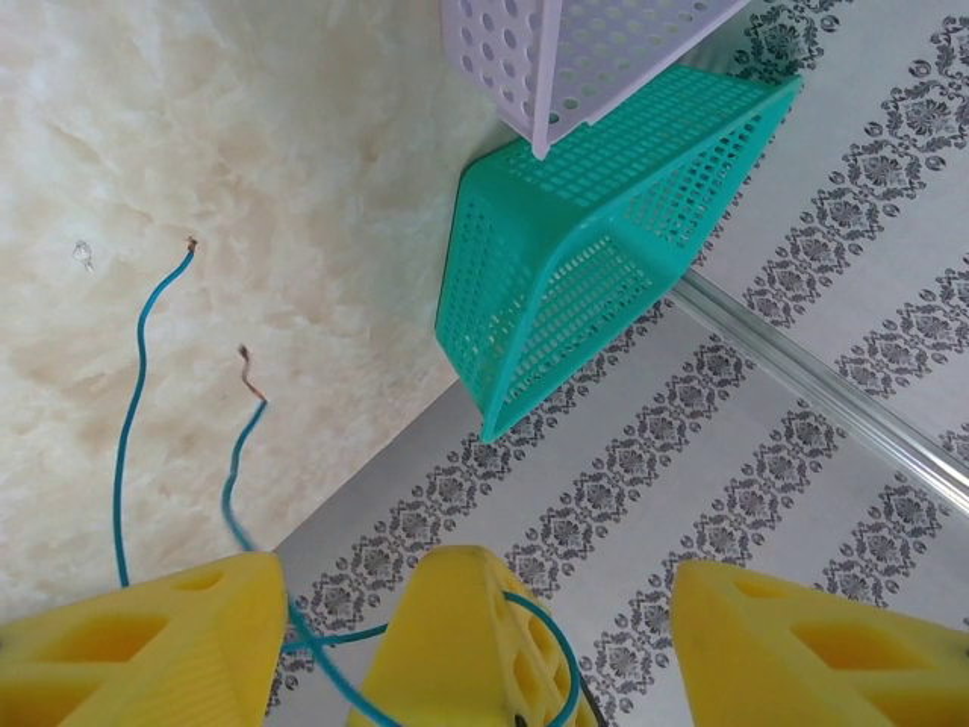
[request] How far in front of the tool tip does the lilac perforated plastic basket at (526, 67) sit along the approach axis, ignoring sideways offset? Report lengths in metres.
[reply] Still 0.222 m.
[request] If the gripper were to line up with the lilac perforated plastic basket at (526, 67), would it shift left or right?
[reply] I'm going with right.
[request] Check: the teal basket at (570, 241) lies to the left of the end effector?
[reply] no
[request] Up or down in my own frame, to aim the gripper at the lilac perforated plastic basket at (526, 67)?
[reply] Move the gripper up.
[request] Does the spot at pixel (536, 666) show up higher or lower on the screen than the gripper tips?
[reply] The spot at pixel (536, 666) is lower in the image.
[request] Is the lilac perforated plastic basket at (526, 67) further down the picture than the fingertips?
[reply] No.
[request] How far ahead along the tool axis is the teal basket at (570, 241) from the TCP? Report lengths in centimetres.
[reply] Still 26.7 cm.
